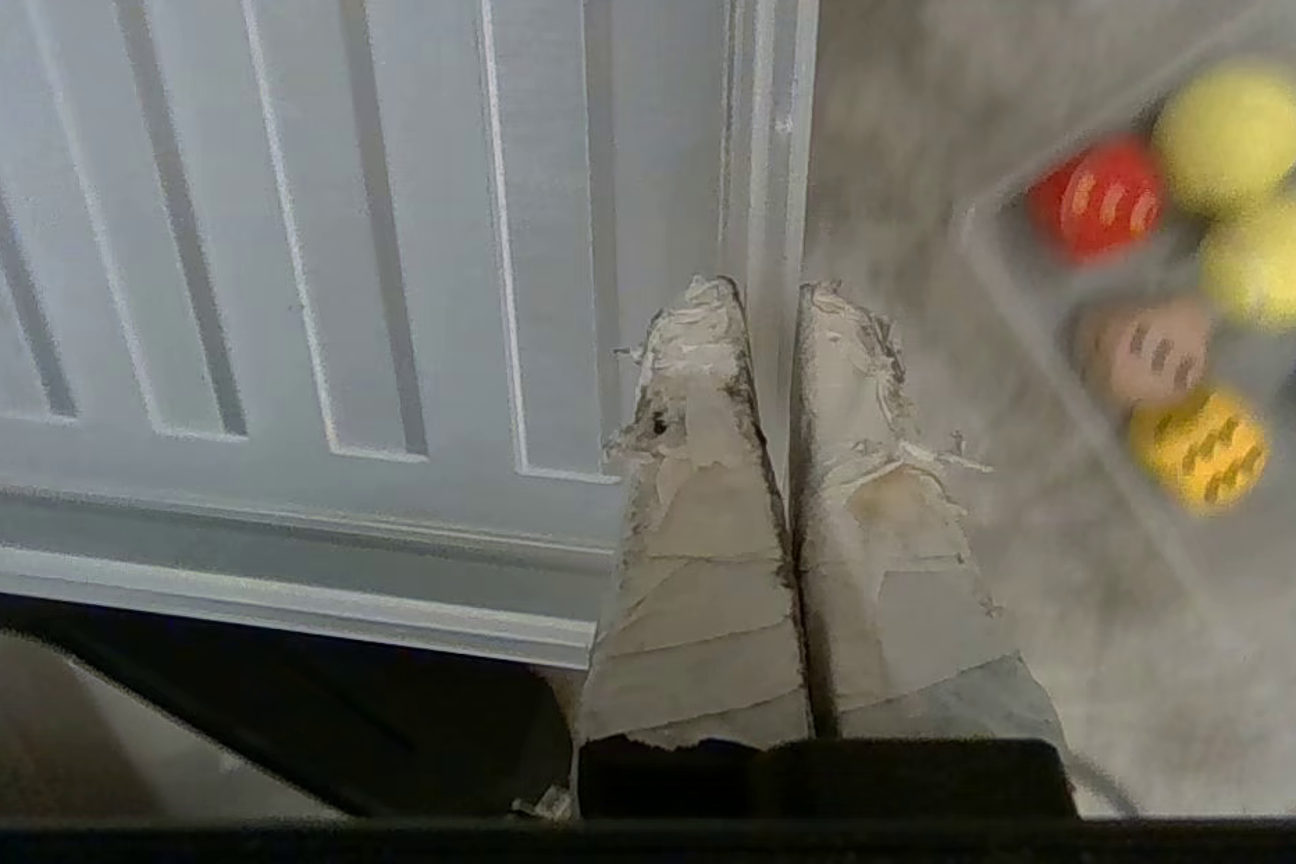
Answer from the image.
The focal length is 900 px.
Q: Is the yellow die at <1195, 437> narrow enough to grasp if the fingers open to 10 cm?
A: Yes
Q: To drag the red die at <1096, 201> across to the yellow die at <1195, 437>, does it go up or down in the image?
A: Down
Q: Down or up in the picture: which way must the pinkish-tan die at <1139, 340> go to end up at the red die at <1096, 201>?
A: Up
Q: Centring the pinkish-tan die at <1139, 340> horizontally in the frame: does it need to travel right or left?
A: Left
